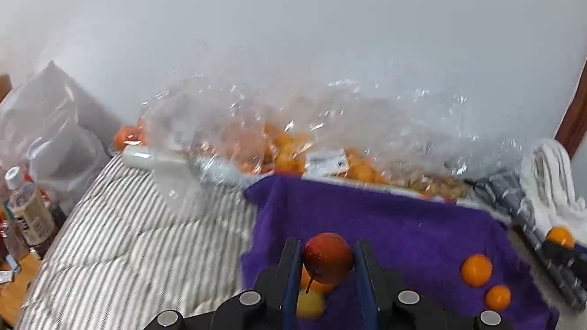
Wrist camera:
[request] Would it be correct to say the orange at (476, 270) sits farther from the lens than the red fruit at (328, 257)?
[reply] yes
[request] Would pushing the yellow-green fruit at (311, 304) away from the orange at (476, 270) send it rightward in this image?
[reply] no
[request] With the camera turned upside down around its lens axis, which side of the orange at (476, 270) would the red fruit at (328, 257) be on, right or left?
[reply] right
